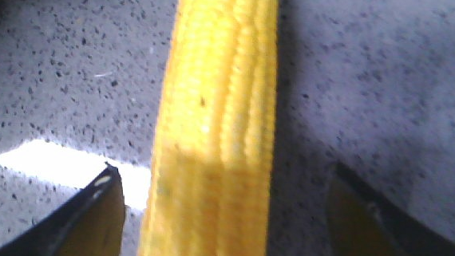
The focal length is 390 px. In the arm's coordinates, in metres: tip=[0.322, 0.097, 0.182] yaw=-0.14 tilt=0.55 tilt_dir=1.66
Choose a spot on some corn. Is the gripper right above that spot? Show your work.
Corn: pixel (216, 111)
Going straight down, the gripper lands at: (233, 186)
Offset right in the image ≈ -0.005 m
Offset up in the image ≈ 0.026 m
Image right, in the arm's axes = (cos(yaw), sin(yaw)) = (cos(-0.14), sin(-0.14)) = (0.990, -0.140)
Image up, in the arm's axes = (-sin(yaw), cos(yaw)) = (0.140, 0.990)
Move = offset right × image right + offset up × image up = -0.005 × (0.990, -0.140) + 0.026 × (0.140, 0.990) = (-0.001, 0.026) m
New position = tip + move = (0.322, 0.097) + (-0.001, 0.026) = (0.321, 0.123) m
Distance to move = √((-0.001)² + 0.026²) = 0.026 m
Lined up (within 0.02 m)? 0.026 ≥ 0.02, so no
